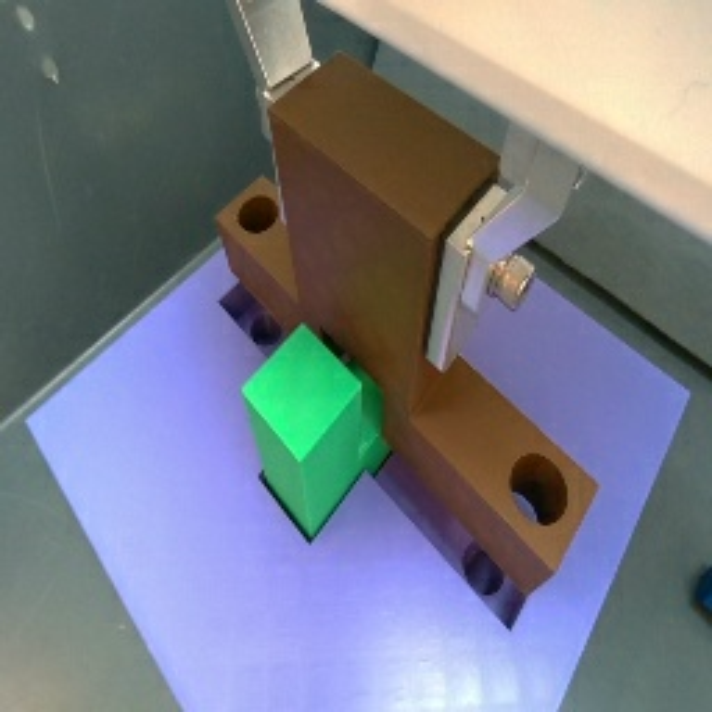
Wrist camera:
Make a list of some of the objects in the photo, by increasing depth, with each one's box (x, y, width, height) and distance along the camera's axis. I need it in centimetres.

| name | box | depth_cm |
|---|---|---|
| green block | [242, 325, 120, 212] | 14.6 |
| green block | [348, 364, 41, 112] | 19.3 |
| purple board | [28, 253, 659, 459] | 19.8 |

